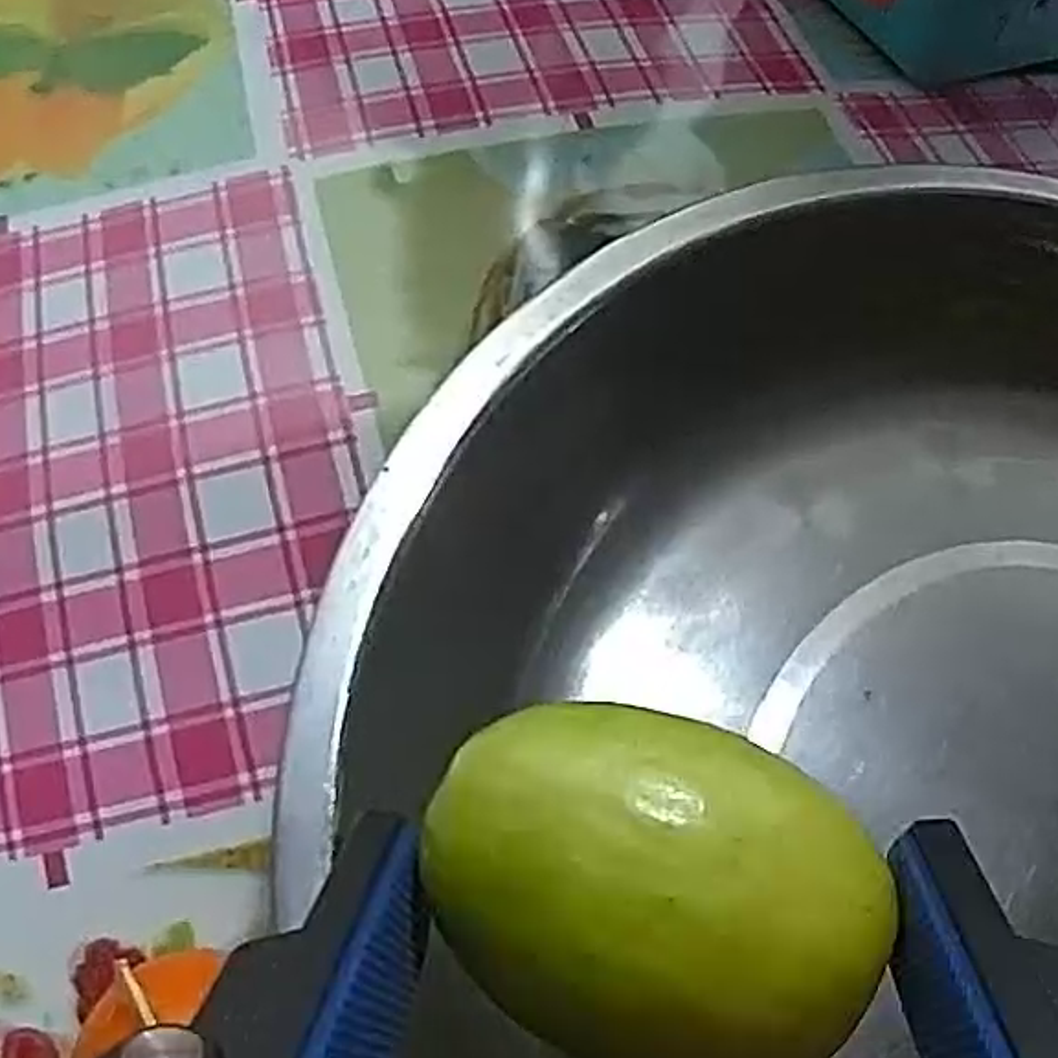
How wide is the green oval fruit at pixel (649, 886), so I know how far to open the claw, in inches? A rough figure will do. 2 in
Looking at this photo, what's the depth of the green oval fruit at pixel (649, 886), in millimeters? 99 mm
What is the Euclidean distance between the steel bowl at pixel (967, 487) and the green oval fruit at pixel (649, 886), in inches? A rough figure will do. 5 in
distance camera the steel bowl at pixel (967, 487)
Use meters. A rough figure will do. 0.20 m
